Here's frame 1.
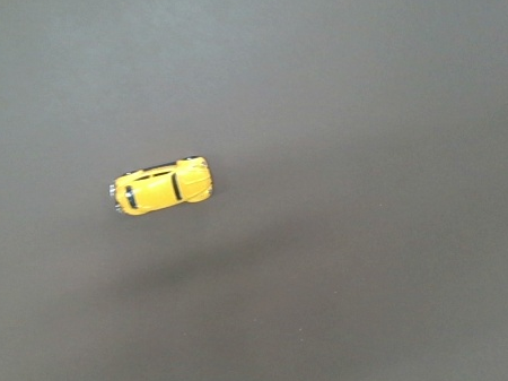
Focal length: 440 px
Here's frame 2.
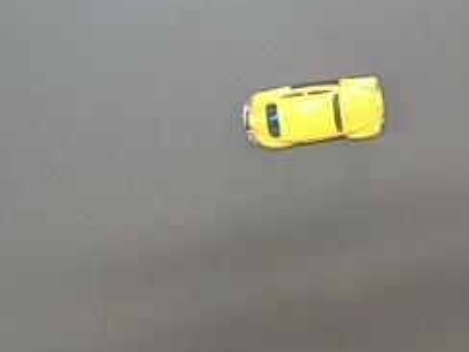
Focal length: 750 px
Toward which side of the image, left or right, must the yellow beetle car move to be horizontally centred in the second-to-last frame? right
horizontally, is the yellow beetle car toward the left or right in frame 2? right
